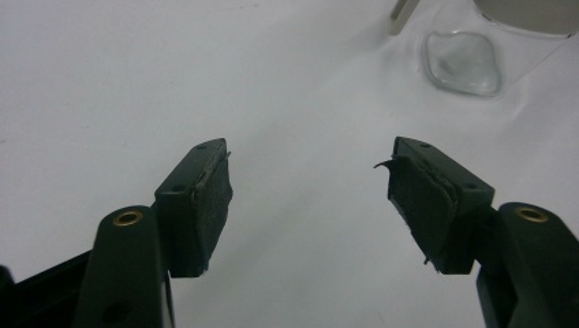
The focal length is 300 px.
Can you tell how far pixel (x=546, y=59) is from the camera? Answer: around 27.2 cm
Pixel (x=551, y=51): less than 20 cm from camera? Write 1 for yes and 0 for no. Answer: 0
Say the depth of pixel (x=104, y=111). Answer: around 21.8 cm
